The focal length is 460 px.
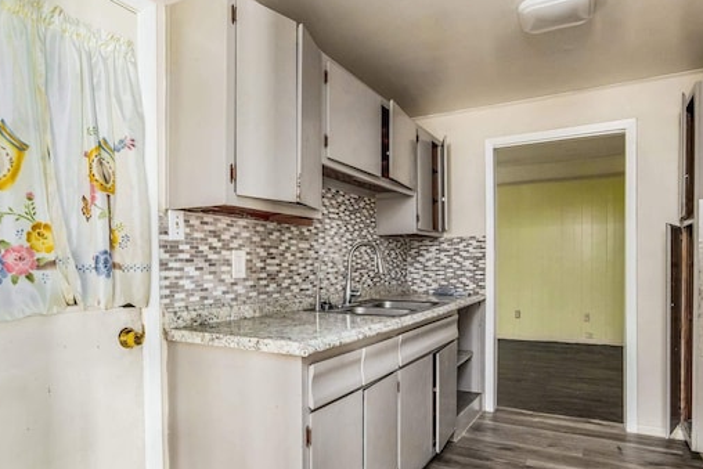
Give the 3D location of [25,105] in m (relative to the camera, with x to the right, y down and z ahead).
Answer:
(-0.91, -0.36, 1.26)

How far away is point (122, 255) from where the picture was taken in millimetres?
1512

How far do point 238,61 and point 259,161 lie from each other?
0.35 meters

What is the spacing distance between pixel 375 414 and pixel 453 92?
235 centimetres

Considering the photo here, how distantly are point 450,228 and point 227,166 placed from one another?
2480 millimetres

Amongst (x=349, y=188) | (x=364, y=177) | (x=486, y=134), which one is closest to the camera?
(x=364, y=177)

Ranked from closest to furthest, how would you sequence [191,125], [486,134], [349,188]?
[191,125]
[349,188]
[486,134]

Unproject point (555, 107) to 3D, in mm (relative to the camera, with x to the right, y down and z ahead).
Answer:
(1465, -911, 3408)

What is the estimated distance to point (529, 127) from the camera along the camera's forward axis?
3.48 meters

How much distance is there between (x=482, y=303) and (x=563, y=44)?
5.90 feet

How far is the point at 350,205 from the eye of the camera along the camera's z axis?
301cm

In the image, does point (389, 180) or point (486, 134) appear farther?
point (486, 134)

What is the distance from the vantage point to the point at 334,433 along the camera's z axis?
1.53 metres

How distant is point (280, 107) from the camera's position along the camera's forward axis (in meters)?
1.78

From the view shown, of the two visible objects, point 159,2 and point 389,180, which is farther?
point 389,180

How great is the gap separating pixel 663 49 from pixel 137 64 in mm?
2751

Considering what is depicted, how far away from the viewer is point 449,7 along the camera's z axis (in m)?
2.20

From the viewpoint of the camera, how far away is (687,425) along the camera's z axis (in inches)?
109

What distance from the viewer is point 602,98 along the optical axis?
10.7 ft

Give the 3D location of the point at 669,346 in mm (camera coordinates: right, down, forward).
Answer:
(1948, 693, 2857)

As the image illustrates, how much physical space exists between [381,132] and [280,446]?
1.82m

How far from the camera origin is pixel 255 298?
2075 mm

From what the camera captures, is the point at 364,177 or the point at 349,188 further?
the point at 349,188
